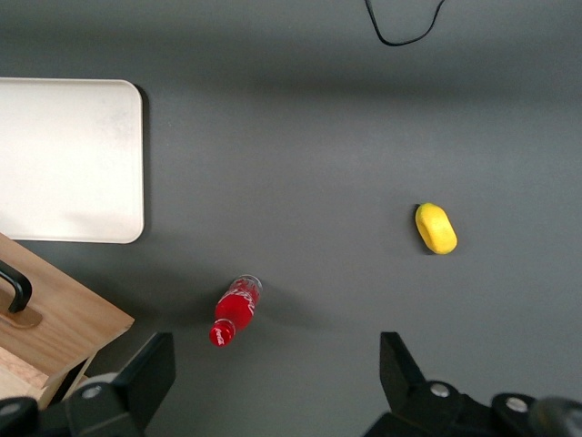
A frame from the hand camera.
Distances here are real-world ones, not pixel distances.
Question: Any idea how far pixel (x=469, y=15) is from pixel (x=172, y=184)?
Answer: 55.3 cm

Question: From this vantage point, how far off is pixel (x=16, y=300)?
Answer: 33.1 cm

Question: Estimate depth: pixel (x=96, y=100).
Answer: 57.8 cm

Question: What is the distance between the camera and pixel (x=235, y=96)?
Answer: 57.3 cm

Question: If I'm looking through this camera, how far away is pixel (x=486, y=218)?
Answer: 58.4 cm

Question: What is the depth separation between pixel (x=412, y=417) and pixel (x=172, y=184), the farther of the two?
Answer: 50.8 cm

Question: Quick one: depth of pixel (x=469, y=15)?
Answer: 55.1 cm

